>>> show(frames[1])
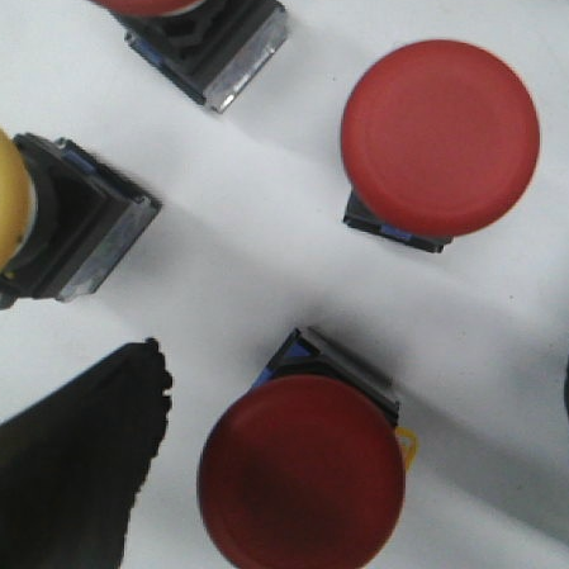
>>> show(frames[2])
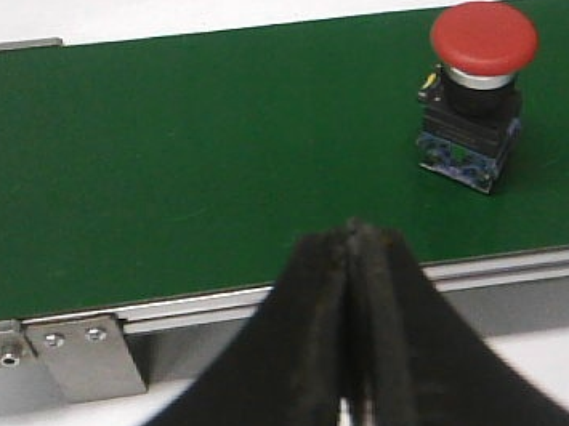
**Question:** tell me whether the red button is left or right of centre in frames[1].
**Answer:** right

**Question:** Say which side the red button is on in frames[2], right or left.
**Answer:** right

